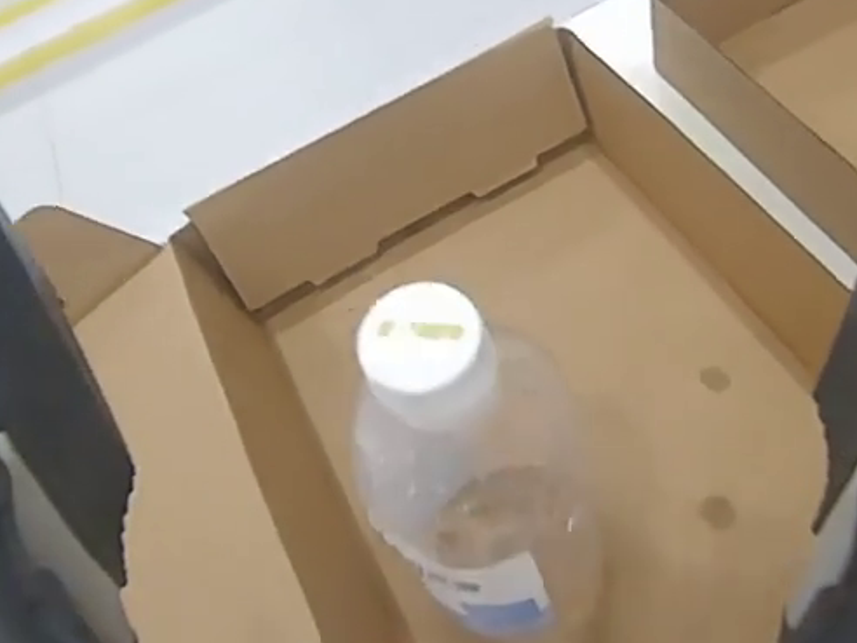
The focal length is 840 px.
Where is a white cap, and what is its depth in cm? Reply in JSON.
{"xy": [425, 344], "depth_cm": 18.8}
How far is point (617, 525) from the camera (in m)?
0.329
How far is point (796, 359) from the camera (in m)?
0.353
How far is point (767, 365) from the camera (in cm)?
35.5
